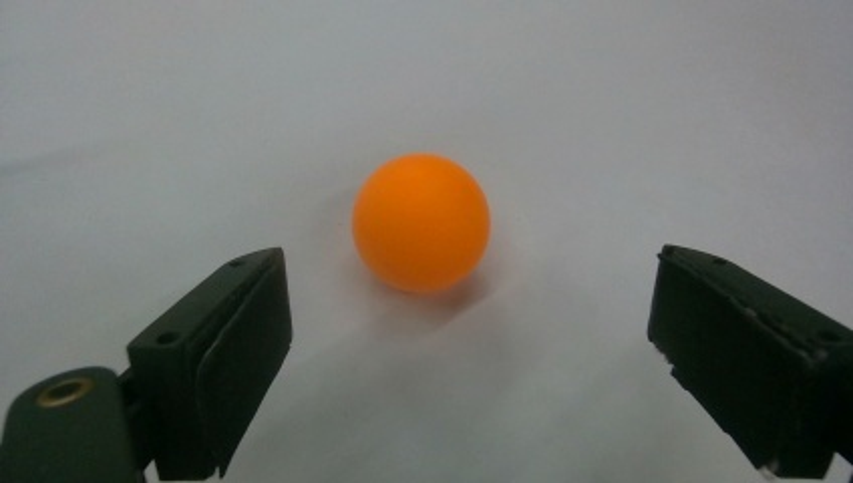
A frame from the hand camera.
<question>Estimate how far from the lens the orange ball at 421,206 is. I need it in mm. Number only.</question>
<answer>113</answer>
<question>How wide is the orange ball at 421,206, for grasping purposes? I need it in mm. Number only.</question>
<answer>38</answer>
